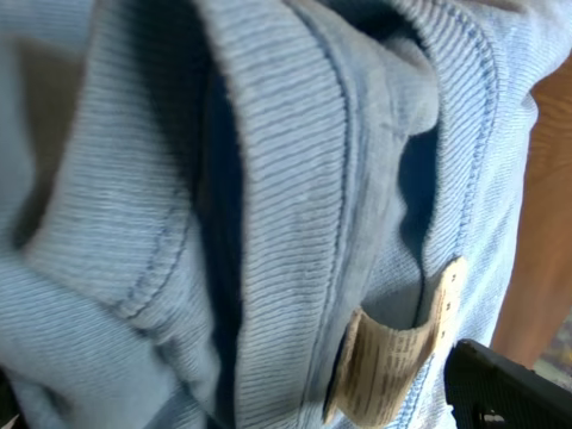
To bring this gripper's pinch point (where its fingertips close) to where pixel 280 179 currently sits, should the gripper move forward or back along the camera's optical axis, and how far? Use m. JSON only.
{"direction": "back", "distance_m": 0.034}

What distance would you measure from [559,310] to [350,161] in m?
0.758

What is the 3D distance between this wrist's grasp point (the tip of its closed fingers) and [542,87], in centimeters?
32.6

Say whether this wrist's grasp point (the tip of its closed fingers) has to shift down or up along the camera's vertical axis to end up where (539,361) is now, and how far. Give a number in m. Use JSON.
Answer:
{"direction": "down", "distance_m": 0.283}

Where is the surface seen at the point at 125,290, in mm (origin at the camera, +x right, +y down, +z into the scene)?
(-27, 13, 63)

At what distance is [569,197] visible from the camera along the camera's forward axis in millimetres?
491

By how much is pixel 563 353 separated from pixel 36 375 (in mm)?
1027

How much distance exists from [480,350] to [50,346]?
0.087 m

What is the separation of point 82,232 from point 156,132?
0.019m

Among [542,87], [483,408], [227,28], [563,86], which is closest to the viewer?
[227,28]

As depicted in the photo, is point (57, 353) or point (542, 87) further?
point (542, 87)

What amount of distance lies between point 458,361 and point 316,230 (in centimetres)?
5.4

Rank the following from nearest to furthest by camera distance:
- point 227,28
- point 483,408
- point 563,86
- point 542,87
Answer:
point 227,28 < point 483,408 < point 542,87 < point 563,86

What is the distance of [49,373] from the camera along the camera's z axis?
6.6 cm

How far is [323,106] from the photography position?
60mm

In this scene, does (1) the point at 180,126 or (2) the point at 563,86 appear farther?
(2) the point at 563,86

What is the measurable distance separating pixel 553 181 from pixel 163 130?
18.26 inches

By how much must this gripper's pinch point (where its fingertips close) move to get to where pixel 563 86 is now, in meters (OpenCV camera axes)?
(0.250, -0.147, 0.257)

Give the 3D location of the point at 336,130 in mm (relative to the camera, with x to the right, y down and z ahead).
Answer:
(8, -13, 62)

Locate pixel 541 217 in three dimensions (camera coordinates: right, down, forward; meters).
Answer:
(0.266, 0.003, 0.414)

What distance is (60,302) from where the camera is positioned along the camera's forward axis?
0.206ft

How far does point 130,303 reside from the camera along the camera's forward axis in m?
0.065

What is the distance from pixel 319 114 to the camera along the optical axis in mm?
60

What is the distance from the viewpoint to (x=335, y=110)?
6.1 cm

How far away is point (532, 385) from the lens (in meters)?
0.071

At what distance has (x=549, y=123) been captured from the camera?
349mm

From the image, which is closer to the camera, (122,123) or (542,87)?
(122,123)
